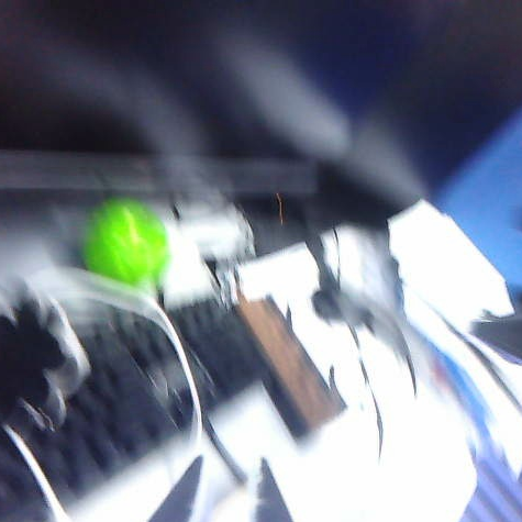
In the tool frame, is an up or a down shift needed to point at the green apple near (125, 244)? Move down.
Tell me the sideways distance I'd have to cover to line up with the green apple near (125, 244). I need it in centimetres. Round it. 14 cm left, roughly.
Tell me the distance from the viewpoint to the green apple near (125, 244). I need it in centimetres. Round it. That's 47 cm.
